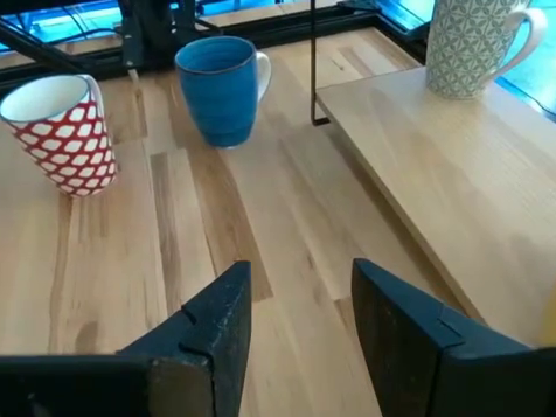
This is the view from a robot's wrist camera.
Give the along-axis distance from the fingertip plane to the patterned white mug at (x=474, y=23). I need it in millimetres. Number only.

290

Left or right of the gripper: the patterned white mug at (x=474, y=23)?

right

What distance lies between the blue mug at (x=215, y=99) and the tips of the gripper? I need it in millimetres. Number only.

324

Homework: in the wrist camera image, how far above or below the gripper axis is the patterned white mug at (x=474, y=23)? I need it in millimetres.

95 up

